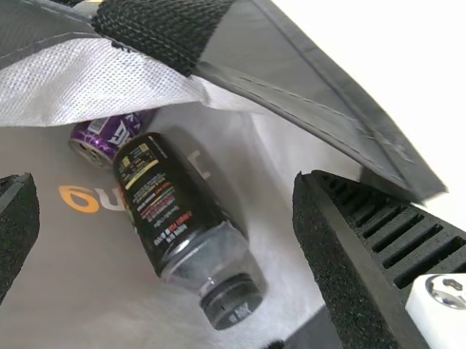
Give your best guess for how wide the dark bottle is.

about 2.4 inches

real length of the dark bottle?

about 6.4 inches

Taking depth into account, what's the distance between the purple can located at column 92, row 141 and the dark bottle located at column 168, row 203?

about 4.1 inches

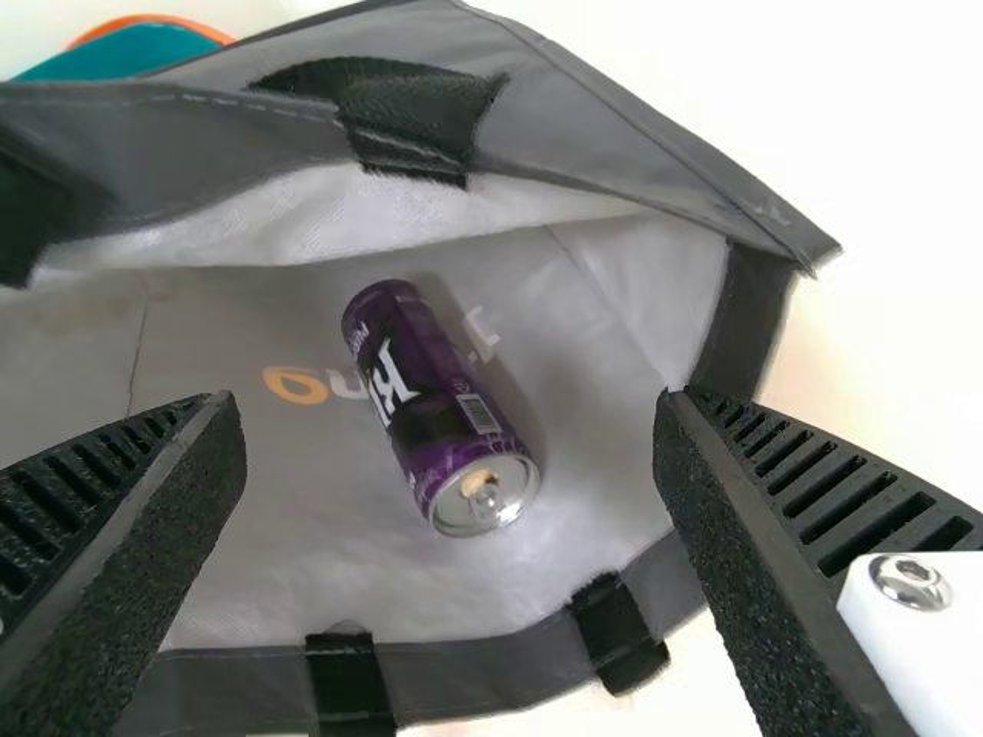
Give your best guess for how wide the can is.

about 2.0 inches

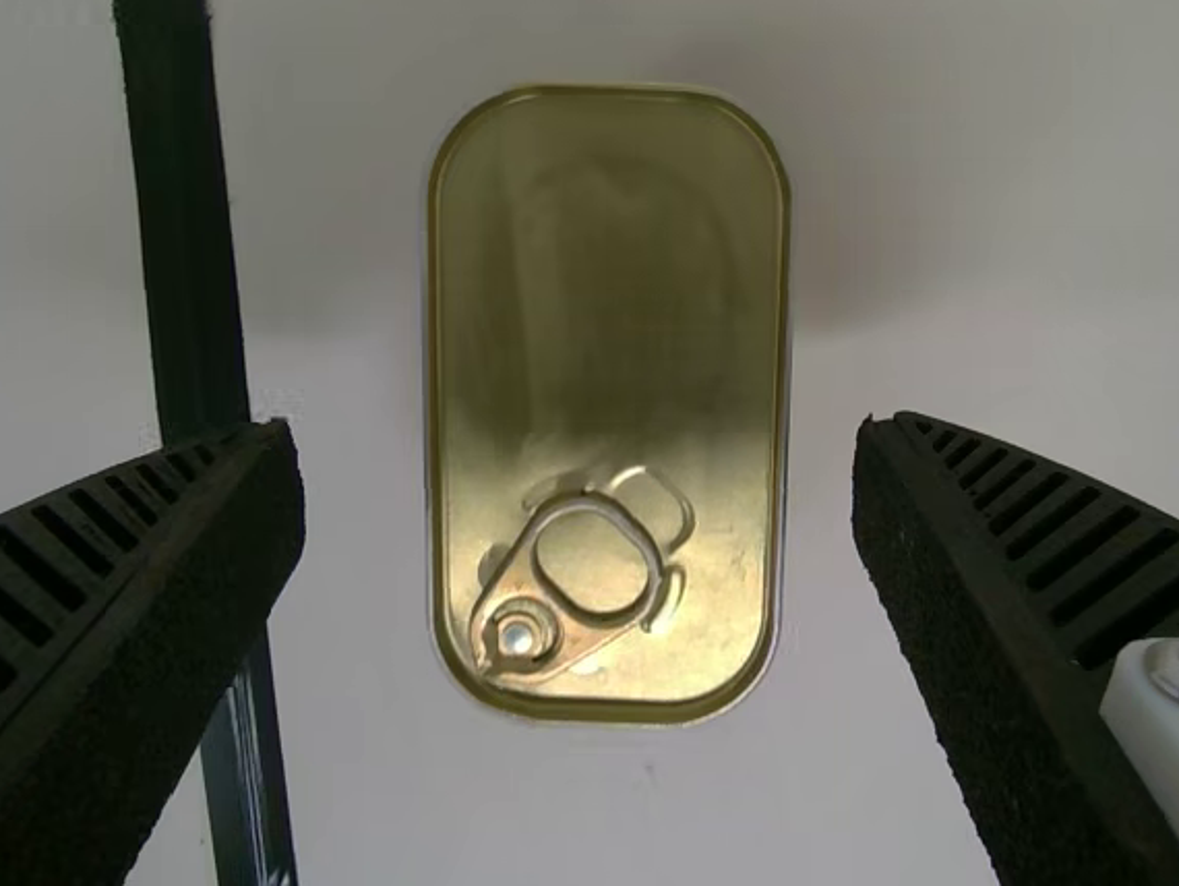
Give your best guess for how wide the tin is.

about 2.2 inches

